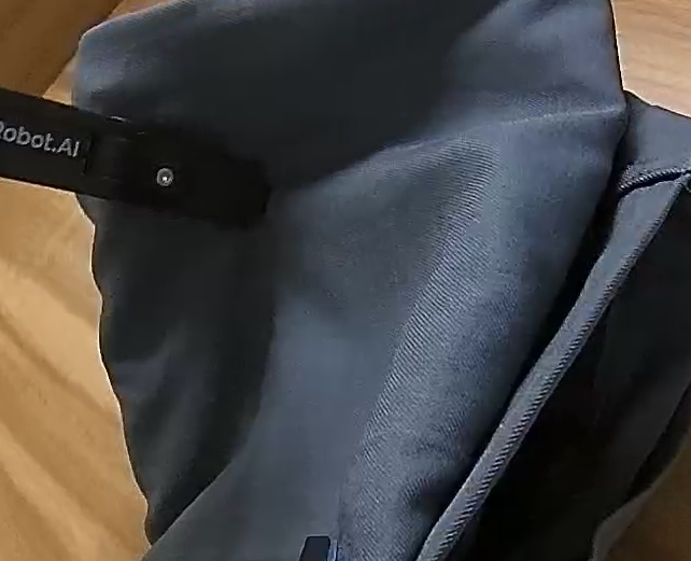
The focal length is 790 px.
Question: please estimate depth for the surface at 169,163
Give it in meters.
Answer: 0.167 m

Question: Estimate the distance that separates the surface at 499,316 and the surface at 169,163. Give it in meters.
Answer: 0.079 m

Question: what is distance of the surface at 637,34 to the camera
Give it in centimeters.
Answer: 32.6 cm

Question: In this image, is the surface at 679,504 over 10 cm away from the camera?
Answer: Yes

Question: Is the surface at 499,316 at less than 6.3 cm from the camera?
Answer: No

